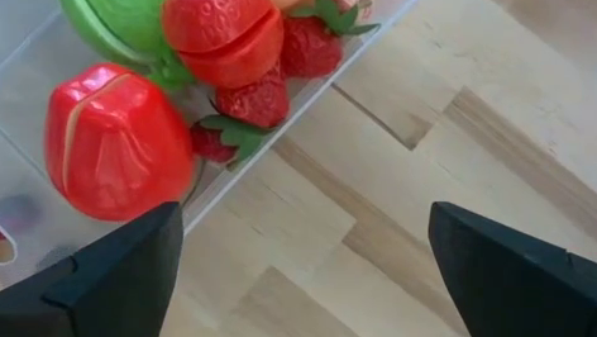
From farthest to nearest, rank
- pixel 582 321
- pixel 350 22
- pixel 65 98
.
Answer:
1. pixel 350 22
2. pixel 65 98
3. pixel 582 321

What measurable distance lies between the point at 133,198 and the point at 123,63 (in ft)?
0.198

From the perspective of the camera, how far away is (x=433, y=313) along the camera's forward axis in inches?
8.35

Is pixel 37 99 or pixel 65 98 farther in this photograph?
pixel 37 99

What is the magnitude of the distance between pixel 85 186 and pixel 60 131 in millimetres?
22

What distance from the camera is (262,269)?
20.7 cm

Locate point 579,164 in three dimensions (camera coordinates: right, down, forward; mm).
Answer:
(144, -2, 217)

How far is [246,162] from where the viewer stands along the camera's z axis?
0.204 metres

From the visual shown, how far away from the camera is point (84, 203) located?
154 mm

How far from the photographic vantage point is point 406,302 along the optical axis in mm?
211

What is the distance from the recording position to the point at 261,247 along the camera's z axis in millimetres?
207

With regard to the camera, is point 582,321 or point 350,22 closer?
point 582,321

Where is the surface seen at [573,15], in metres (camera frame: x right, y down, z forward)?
(0.143, -0.079, 0.216)

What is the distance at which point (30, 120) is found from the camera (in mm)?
199

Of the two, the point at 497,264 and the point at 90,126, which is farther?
the point at 90,126

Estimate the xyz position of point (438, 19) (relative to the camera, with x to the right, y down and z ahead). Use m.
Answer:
(0.071, -0.076, 0.212)

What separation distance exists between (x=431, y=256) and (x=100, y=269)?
178mm

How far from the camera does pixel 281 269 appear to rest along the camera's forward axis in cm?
20.7

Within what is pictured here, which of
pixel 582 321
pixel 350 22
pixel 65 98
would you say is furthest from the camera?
pixel 350 22

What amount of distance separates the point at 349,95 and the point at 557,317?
15.2 cm

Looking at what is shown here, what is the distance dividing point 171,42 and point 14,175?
0.118 meters

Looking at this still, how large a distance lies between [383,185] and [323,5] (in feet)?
0.301

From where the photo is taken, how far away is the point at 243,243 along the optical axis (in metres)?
0.206
